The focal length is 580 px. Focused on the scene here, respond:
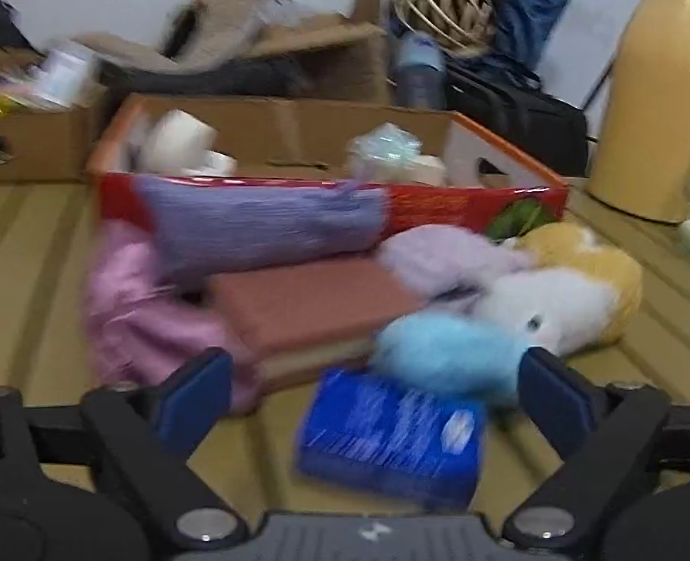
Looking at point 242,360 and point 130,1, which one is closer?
point 242,360

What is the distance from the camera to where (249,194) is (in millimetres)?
302

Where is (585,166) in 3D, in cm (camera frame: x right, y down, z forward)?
(40.8, -18.7, 90.1)

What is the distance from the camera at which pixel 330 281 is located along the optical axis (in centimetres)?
31.9

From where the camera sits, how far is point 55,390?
0.847 ft

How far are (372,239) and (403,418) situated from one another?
0.427 ft

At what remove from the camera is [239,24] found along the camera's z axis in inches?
26.98

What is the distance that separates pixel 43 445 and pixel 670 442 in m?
0.11

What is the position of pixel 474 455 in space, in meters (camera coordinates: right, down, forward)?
(0.052, 0.073, 0.225)

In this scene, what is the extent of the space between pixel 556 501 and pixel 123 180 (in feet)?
1.01

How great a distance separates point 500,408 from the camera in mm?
288

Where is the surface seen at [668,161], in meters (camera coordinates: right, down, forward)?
(0.339, -0.118, 0.526)

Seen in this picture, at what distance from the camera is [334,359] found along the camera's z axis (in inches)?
11.39

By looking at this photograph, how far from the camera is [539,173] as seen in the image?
433 millimetres

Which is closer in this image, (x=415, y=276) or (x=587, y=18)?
(x=415, y=276)

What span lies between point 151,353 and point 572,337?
0.724ft

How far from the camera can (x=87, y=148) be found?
500mm

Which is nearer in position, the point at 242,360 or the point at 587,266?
the point at 242,360

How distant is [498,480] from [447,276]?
0.419 ft

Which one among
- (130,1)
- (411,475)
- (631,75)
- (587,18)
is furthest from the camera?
(587,18)

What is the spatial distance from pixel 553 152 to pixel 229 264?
2.324 ft

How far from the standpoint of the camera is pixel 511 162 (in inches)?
18.76

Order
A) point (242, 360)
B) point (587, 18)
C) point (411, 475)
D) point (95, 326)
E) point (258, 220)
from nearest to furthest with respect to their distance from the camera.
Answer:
point (411, 475) < point (242, 360) < point (95, 326) < point (258, 220) < point (587, 18)
